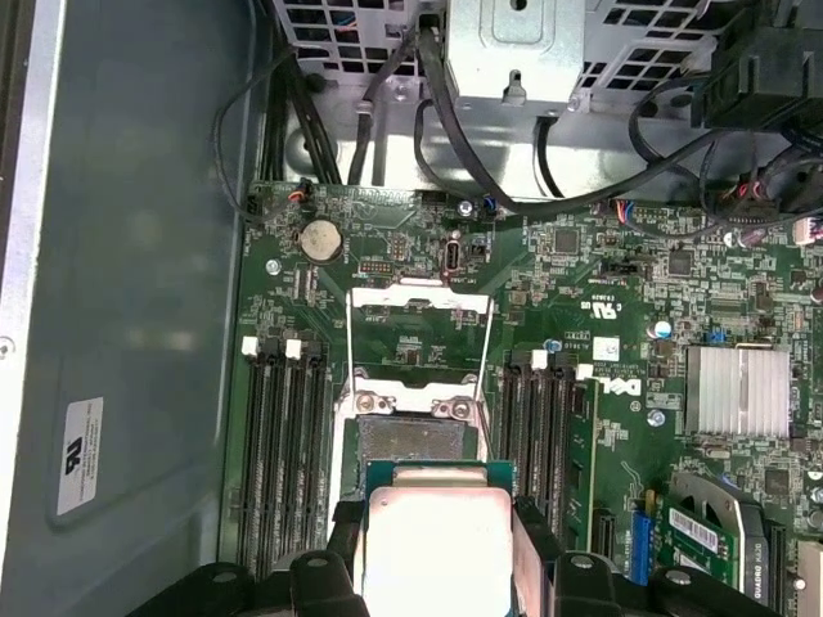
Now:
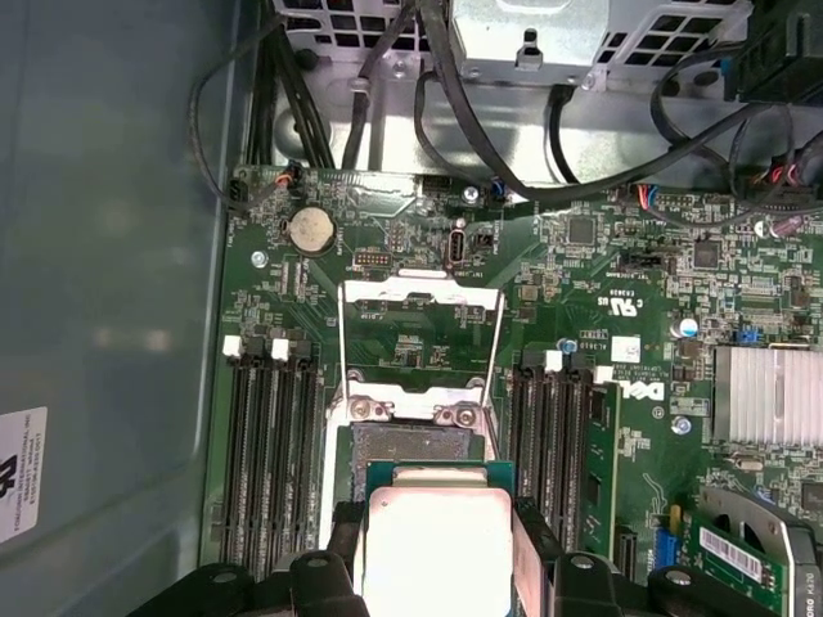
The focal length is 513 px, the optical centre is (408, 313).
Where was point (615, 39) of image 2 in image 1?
[596, 67]
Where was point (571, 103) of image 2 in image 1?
[558, 123]
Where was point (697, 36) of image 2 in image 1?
[670, 66]
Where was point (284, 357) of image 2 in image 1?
[297, 356]
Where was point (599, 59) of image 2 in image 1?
[583, 84]
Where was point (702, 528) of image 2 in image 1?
[672, 509]
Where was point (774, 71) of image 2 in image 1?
[731, 104]
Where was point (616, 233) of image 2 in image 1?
[598, 243]
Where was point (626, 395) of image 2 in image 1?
[607, 390]
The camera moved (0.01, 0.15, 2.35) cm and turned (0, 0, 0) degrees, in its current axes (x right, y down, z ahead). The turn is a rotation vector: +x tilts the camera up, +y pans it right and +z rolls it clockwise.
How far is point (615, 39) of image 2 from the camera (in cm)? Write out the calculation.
Match in image 1: (596, 67)
Lens distortion: small
With the camera's turn undone = (596, 67) rotated by (0, 0, 0) degrees = (596, 67)
Shift in y = 67 − 39 = 28 px
Pixels from centre = 67 − 313 = -246 px
Depth = (focal length × move down − pixels from centre × move ahead) ÷ shift = (513 × 0.15 − (-246) × 2.35) ÷ 28 = (76.95 − (-578.1)) ÷ 28 = 655.05 ÷ 28 = 23.4 cm
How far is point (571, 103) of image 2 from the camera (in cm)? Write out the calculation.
Match in image 1: (558, 123)
Lens distortion: small
With the camera's turn undone = (558, 123) rotated by (0, 0, 0) degrees = (558, 123)
Shift in y = 123 − 103 = 20 px
Pixels from centre = 123 − 313 = -190 px
Depth = (focal length × move down − pixels from centre × move ahead) ÷ shift = (513 × 0.15 − (-190) × 2.35) ÷ 20 = (76.95 − (-446.5)) ÷ 20 = 523.45 ÷ 20 = 26.2 cm
